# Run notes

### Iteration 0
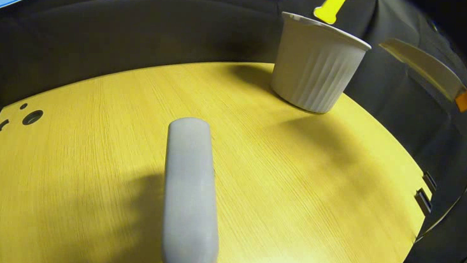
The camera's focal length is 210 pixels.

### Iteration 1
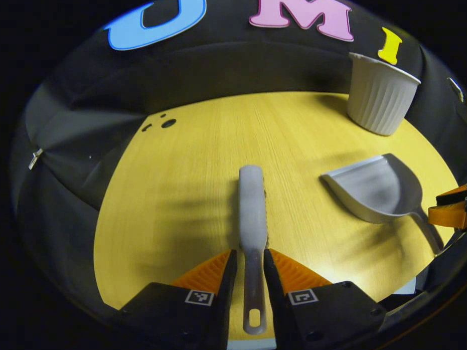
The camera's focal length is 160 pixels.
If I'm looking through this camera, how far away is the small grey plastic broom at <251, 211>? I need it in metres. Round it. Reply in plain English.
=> The depth of the small grey plastic broom at <251, 211> is 0.18 metres.
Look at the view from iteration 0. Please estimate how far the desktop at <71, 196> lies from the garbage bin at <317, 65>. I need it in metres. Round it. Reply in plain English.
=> Between the desktop at <71, 196> and the garbage bin at <317, 65>, the distance is 0.53 metres.
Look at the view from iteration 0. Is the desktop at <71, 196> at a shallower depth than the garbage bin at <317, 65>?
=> yes
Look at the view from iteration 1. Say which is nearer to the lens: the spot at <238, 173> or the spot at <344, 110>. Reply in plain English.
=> Comparing the spot at <238, 173> and the spot at <344, 110>, the smaller distance from the camera belongs to the spot at <238, 173>.
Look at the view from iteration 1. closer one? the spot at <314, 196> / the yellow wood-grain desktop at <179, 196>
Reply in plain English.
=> Of the spot at <314, 196> and the yellow wood-grain desktop at <179, 196>, the camera is closer to the spot at <314, 196>.
